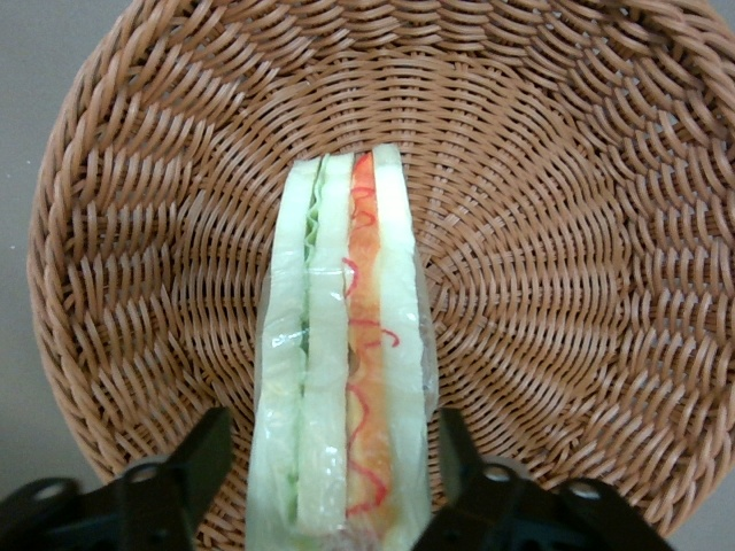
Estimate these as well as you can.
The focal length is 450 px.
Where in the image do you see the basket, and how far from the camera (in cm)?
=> (574,230), 20.4 cm
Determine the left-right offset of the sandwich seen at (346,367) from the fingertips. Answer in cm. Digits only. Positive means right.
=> 0.5
